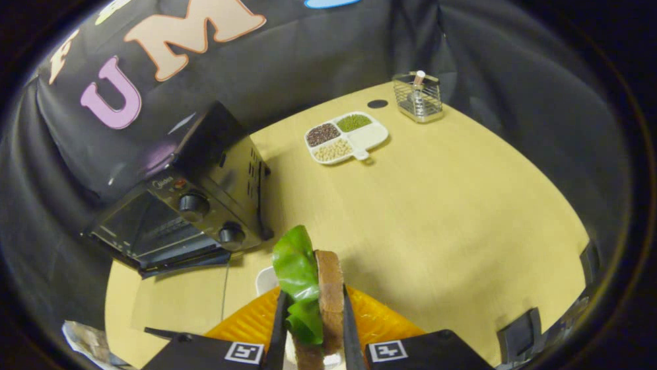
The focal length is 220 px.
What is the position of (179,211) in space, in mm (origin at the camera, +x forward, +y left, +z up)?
(196, 163, -30)

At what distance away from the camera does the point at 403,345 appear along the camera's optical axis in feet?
0.18

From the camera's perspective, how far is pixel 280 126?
0.57 metres

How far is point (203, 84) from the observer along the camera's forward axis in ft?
1.61

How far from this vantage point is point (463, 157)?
12.29 inches

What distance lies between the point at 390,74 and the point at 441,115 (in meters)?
0.32

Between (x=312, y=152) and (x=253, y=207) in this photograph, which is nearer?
(x=253, y=207)

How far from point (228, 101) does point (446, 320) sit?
739 millimetres

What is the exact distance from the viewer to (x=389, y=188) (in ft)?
1.03

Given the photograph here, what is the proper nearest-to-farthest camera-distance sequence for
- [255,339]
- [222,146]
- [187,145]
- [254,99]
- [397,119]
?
[255,339]
[187,145]
[222,146]
[397,119]
[254,99]

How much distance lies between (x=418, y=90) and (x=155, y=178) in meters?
0.43

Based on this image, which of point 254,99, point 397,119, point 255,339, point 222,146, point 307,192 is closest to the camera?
point 255,339

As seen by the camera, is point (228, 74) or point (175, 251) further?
point (228, 74)

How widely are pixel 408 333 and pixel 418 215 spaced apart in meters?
0.22

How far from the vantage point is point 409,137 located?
0.38 m

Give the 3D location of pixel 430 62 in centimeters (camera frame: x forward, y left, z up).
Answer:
(57.5, -35.8, 49.6)

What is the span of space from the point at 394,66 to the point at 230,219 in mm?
678

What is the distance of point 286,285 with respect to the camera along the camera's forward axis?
11.9cm

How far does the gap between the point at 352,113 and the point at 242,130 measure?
254 mm

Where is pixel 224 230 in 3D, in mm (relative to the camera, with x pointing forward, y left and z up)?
(247, 131, -64)

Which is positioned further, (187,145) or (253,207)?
(253,207)

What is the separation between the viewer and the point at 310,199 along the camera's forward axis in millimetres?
342

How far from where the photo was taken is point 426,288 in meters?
0.21
